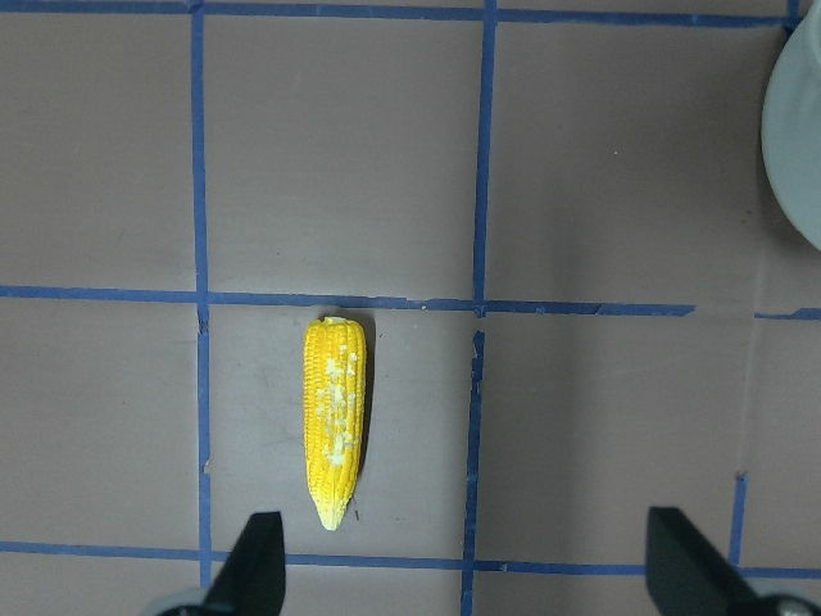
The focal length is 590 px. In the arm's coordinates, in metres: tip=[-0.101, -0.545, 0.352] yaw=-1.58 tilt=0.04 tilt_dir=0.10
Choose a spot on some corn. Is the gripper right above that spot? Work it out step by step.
Corn: pixel (335, 340)
Where the gripper would land: (433, 344)
Error right in the picture ≈ -0.078 m
Error up in the picture ≈ 0.011 m
Picture right, in the arm's axes = (cos(yaw), sin(yaw)) = (cos(-1.58), sin(-1.58)) = (-0.009, -1.000)
Picture up, in the arm's axes = (-sin(yaw), cos(yaw)) = (1.000, -0.009)
Move = error right × picture right + error up × picture up = -0.078 × (-0.009, -1.000) + 0.011 × (1.000, -0.009) = (0.012, 0.078) m
New position = tip + move = (-0.101, -0.545) + (0.012, 0.078) = (-0.089, -0.467) m
Length of the move = √(0.012² + 0.078²) = 0.079 m
Lined up (within 0.02 m)? 0.079 ≥ 0.02, so no
